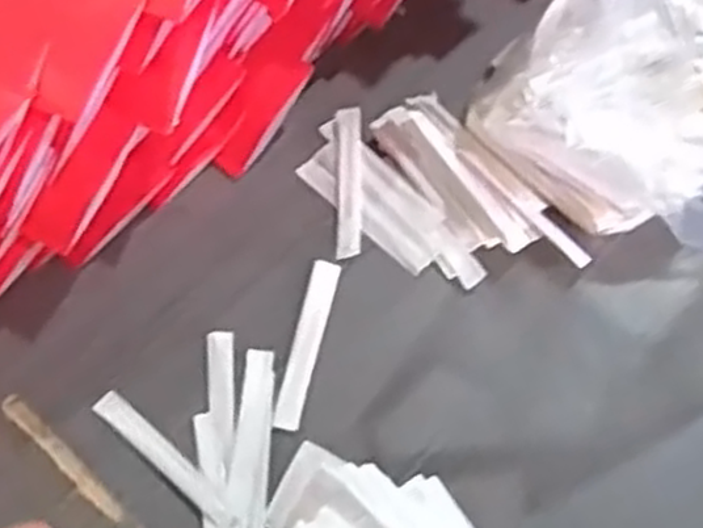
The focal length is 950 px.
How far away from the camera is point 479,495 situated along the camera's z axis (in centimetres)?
45.4

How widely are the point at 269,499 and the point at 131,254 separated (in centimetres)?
15.3

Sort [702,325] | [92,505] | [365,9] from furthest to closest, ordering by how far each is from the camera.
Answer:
[365,9], [702,325], [92,505]

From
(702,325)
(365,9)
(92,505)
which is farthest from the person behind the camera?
(365,9)

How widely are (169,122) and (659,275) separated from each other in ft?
0.88

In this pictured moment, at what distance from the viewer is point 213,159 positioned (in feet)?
1.74

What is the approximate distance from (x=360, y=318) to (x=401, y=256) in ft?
0.14

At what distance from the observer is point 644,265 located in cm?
50.9

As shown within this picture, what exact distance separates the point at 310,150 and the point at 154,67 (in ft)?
0.36

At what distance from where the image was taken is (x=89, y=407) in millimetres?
473

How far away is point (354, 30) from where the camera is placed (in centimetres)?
57.7

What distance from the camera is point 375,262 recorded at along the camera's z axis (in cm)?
50.9

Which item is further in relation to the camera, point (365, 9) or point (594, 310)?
point (365, 9)

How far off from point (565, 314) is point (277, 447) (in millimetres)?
164

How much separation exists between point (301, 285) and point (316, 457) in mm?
100

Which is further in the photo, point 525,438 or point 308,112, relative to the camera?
point 308,112

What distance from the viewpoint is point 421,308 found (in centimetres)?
49.8

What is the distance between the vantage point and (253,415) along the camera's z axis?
18.50 inches

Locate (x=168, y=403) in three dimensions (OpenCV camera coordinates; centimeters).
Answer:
(-9.0, 6.9, 47.1)

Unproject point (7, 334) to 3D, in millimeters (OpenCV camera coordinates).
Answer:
(-177, 36, 489)

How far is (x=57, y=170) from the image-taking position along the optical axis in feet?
1.53

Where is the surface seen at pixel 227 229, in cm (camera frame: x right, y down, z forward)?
(-6.8, -1.9, 51.9)
